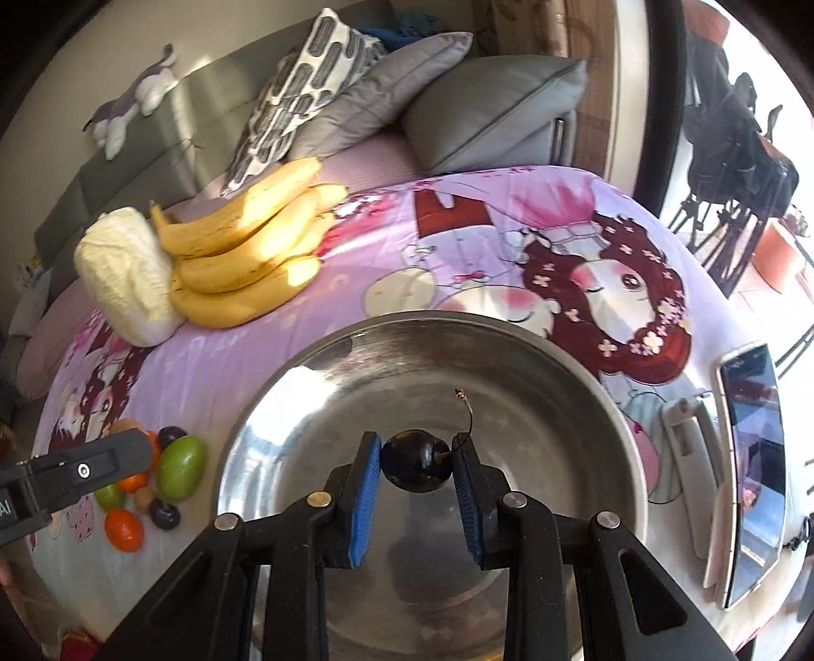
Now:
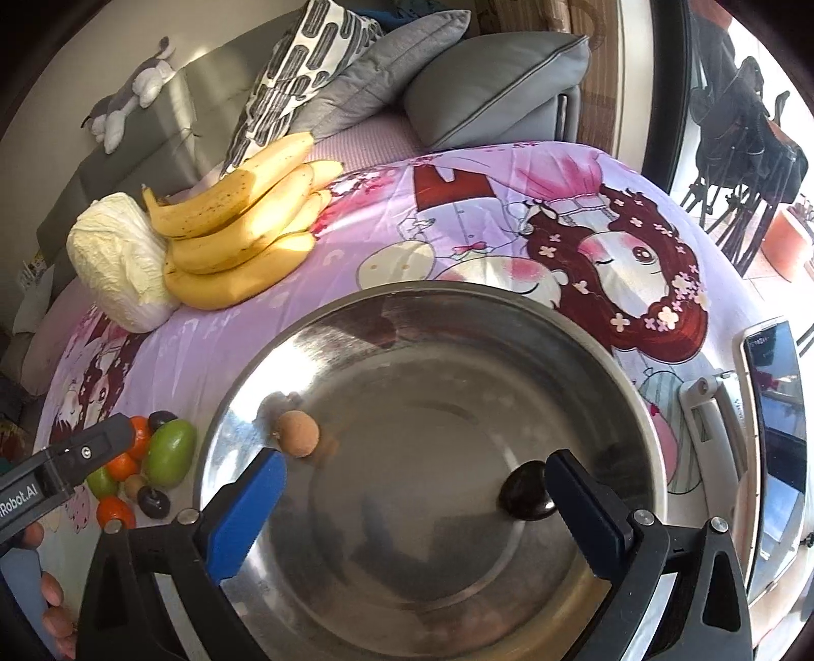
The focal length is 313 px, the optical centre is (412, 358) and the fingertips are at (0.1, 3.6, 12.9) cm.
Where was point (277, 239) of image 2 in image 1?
[284, 262]
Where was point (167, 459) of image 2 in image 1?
[179, 473]
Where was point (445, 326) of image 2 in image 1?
[446, 353]
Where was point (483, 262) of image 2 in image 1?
[481, 291]
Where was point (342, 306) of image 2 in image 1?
[352, 333]
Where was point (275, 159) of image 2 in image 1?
[285, 184]
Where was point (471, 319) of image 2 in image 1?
[470, 346]
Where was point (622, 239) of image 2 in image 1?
[612, 267]
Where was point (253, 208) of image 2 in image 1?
[261, 230]
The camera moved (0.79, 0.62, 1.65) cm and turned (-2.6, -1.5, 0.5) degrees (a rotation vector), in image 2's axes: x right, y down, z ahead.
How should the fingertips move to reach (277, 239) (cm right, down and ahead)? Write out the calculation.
Match in image 1: (284, 262)
Lens distortion: too large to triangulate
Depth ≈ 25.9 cm
Right of the camera ≈ -12.8 cm
Down from the camera ≈ -11.2 cm
Offset = (right, down, depth) - fingertips = (-12.8, -11.2, 25.9) - (0.1, 3.6, 12.9) = (-12.9, -14.8, 13.0) cm
Would closing now pinch that exact spot? no
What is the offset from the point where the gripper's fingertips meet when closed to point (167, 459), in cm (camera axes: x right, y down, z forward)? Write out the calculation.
Match in image 1: (179, 473)
Lens distortion: too large to triangulate
Depth ≈ 16.1 cm
Right of the camera ≈ -17.2 cm
Down from the camera ≈ 7.1 cm
Offset = (right, down, depth) - fingertips = (-17.2, 7.1, 16.1) - (0.1, 3.6, 12.9) = (-17.3, 3.5, 3.2) cm
Would closing now pinch that exact spot? no
